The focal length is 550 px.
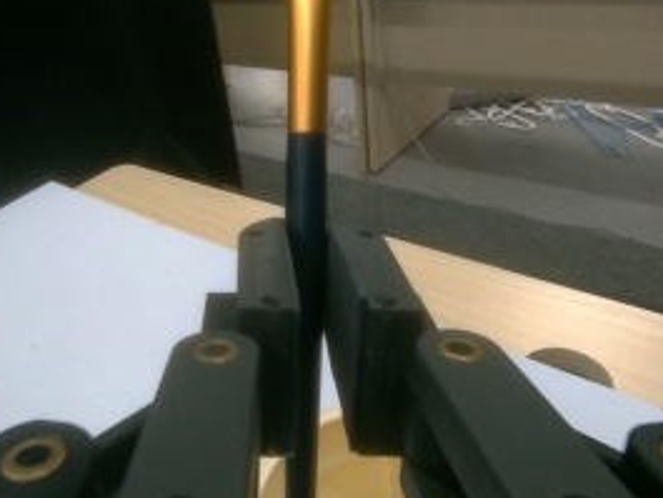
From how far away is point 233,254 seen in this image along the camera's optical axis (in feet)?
1.48

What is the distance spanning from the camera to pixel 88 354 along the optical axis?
368mm

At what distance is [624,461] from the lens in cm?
6.2

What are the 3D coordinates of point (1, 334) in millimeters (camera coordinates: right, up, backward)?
(-253, -66, -389)

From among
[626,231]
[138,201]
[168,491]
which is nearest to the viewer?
[168,491]

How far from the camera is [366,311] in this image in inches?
3.02

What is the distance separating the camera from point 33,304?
1.363 ft

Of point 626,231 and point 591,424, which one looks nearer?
point 591,424

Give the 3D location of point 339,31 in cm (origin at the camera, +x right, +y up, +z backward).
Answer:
(2.1, 69.7, -173.5)

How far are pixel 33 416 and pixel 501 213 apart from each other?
5.408ft

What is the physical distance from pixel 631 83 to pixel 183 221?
1385 mm

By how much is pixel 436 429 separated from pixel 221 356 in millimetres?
27

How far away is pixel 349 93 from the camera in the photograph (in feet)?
7.30

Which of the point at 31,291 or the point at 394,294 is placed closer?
the point at 394,294

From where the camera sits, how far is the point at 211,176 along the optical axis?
154.7 cm

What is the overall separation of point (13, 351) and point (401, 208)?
1.56 meters

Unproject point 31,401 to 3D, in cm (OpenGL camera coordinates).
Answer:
(-19.6, -10.1, -33.6)

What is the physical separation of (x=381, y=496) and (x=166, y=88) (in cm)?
131.9

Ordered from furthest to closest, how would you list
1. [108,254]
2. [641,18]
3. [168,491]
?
[641,18]
[108,254]
[168,491]

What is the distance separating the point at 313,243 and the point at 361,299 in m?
0.02

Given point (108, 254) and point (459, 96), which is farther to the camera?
point (459, 96)

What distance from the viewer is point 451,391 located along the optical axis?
0.06m

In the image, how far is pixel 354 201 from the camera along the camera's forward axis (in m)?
1.91
